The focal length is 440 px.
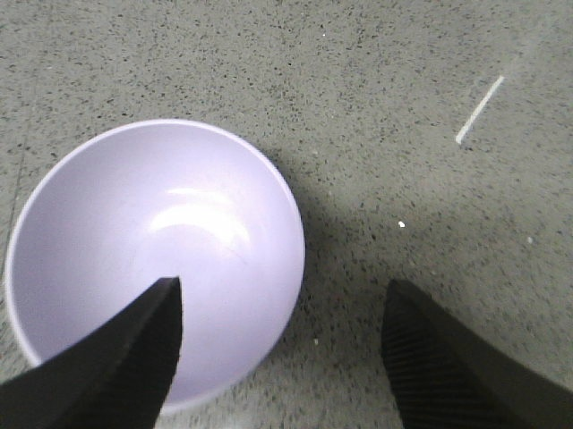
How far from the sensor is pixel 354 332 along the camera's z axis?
9.91 inches

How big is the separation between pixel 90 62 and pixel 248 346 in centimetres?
22.2

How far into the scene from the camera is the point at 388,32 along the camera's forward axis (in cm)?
32.7

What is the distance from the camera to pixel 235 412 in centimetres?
23.5

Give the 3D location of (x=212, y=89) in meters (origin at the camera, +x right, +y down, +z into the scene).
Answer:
(-0.049, -0.075, 0.300)

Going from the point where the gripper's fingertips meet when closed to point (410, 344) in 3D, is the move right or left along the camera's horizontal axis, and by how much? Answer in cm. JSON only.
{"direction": "right", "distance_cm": 2.8}

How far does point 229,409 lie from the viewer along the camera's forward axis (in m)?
0.236

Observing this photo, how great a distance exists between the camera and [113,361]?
0.077 meters

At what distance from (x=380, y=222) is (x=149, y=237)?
0.452 ft

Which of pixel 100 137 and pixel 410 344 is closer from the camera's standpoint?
pixel 410 344

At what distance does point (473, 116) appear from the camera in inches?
11.97

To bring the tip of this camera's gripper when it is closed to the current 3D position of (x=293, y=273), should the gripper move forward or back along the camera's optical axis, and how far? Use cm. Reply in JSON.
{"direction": "forward", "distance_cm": 8.7}

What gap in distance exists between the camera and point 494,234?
275 mm

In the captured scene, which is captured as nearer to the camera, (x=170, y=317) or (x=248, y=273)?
(x=170, y=317)

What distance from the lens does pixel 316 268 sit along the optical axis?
263 millimetres

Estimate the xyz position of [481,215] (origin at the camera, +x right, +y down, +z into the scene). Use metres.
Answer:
(0.122, 0.009, 0.279)

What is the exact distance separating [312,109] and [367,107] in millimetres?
37

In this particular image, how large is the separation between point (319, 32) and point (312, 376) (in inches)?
9.15

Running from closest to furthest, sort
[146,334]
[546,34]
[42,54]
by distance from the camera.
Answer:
[146,334] → [42,54] → [546,34]

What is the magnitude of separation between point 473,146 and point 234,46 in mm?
177

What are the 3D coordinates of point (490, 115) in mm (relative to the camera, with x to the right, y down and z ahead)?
(139, -58, 305)

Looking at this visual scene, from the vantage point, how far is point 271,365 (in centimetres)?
24.4

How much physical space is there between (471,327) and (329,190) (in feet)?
0.372

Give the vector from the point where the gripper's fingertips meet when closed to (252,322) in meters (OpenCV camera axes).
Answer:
(-0.017, 0.030, 0.100)

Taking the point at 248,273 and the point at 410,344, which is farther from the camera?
the point at 248,273

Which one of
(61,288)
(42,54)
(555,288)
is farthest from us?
(42,54)

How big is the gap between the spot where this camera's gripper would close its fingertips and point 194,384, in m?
0.099
